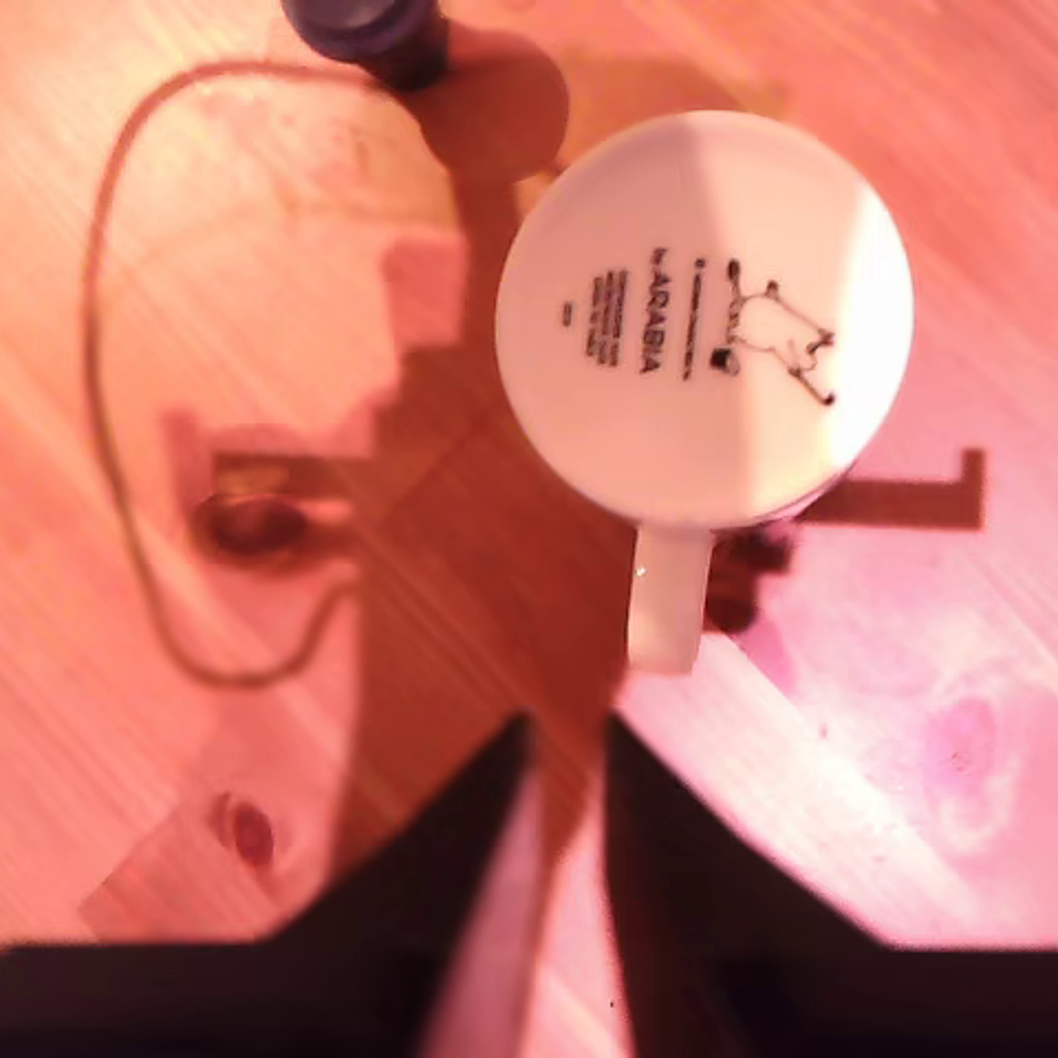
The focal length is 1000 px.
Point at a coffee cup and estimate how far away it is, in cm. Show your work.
Position in the image: (708, 314)
Endpoints: (572, 485), (837, 155)
Span in pixels = sqrt((837 - 572)^2 + (485 - 155)^2) = 423 px
Physical span ≈ 7.0 cm
Distance from the camera = focal length * physical span / span in pixels = 1000 * 7.0 / 423 = 16.5 cm
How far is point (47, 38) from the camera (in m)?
0.28
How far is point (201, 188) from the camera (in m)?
0.27
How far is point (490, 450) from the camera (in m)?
0.26
